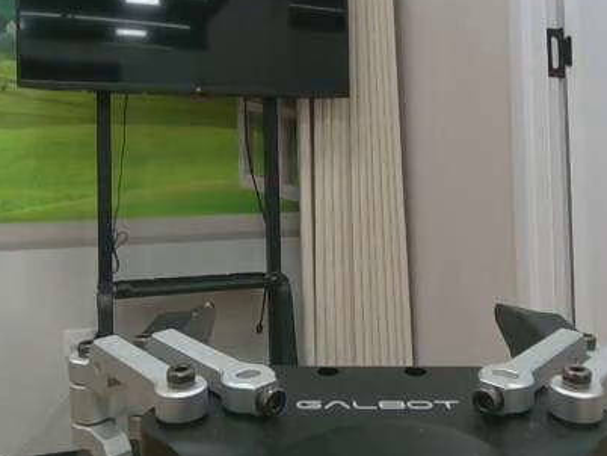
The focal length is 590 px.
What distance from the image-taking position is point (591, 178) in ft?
4.817

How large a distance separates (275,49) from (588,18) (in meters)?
0.898

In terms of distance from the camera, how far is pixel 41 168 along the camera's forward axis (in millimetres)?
1868

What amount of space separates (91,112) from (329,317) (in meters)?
1.026

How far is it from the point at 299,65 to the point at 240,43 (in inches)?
7.77

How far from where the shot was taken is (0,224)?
184.7cm

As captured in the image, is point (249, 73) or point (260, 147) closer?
point (249, 73)

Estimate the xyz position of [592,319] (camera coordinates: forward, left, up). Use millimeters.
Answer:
(1475, -729, -230)

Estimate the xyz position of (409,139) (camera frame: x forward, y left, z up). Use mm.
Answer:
(2046, -375, 312)

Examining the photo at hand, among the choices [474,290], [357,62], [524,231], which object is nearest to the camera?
[524,231]

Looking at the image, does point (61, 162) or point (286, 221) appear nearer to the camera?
point (61, 162)

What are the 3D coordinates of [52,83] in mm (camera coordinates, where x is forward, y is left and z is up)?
(1618, 689, 398)

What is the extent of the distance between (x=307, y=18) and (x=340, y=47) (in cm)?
14.1

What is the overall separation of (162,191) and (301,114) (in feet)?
1.731

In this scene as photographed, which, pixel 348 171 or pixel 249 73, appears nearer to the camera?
pixel 249 73

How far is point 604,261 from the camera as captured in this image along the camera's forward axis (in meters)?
1.500

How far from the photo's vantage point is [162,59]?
5.601 ft

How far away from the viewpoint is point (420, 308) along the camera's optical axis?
207.0cm

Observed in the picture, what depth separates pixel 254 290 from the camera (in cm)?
207.3

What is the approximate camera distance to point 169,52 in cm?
171.2

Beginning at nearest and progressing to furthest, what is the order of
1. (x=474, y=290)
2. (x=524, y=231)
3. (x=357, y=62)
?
(x=524, y=231) < (x=474, y=290) < (x=357, y=62)

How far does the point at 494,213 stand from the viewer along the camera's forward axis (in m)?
1.619

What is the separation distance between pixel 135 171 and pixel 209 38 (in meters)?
0.507
